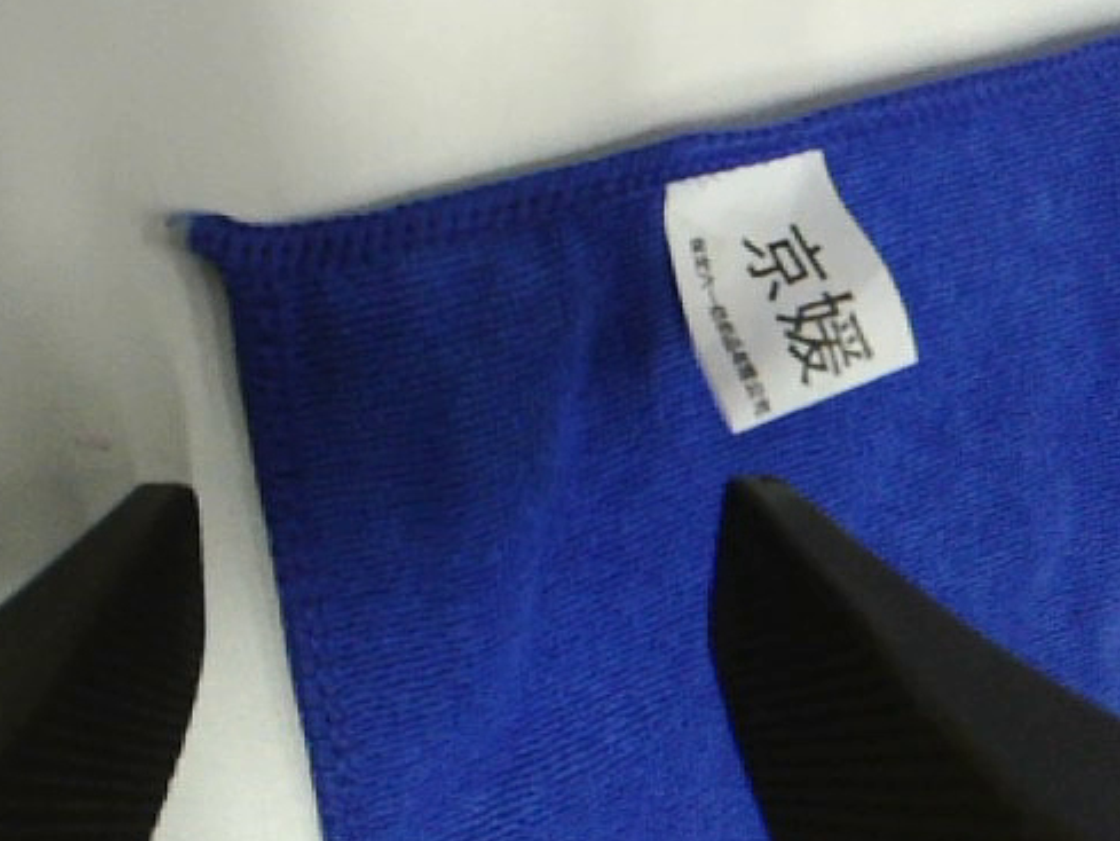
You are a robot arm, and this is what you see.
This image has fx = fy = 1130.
> Does the small white tag at pixel 786,292 measure less than 0.053 meters from side to side?
yep
> Give me the range from the camera to the small white tag at pixel 786,292. Reply in plain English.
Its depth is about 0.14 meters.
